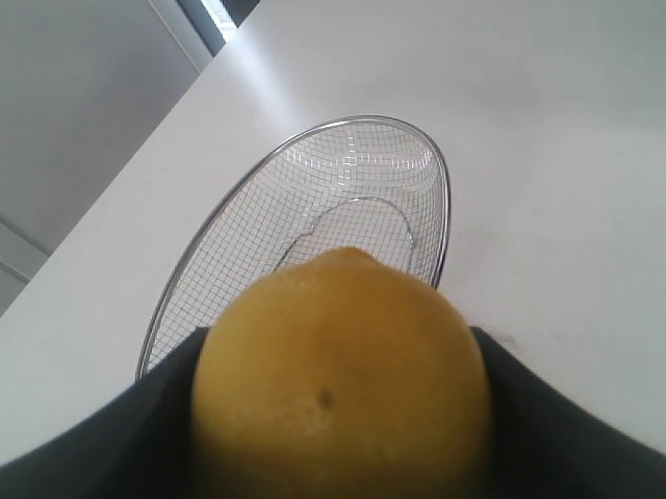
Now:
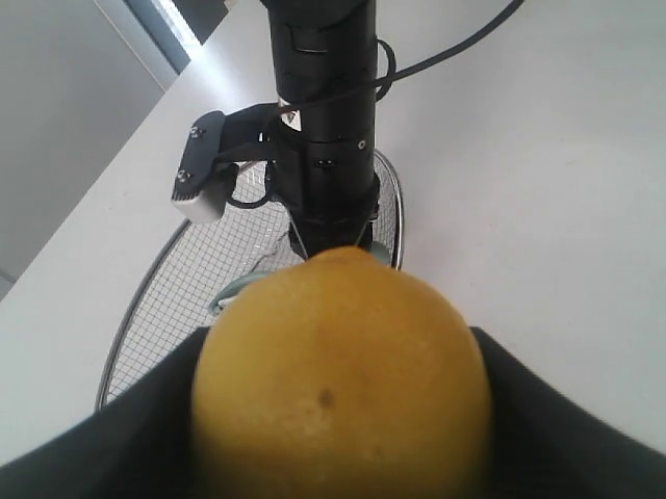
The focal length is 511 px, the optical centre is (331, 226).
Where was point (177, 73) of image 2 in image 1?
[212, 55]
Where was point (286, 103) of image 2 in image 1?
moved
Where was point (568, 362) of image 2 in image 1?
[616, 350]
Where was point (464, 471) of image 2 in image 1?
on the gripper
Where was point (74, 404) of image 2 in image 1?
[112, 373]
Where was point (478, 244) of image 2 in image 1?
[522, 230]
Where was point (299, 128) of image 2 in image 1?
moved
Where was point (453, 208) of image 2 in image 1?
[496, 192]
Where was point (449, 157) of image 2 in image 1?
[492, 141]
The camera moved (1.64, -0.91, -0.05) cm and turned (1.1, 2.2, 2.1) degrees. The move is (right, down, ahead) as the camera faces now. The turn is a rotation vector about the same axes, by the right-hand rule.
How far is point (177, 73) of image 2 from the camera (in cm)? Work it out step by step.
In image 1: (212, 55)
Lens distortion: small
Without the rotation = (212, 55) rotated by (-1.1, -2.2, -2.1) degrees = (186, 69)
Parallax in x = 186 - 177 = 9 px, too small to triangulate
Depth ≈ 112.6 cm
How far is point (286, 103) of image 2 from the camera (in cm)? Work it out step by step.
In image 1: it moved, so can't triangulate
Depth ≈ 27.0 cm
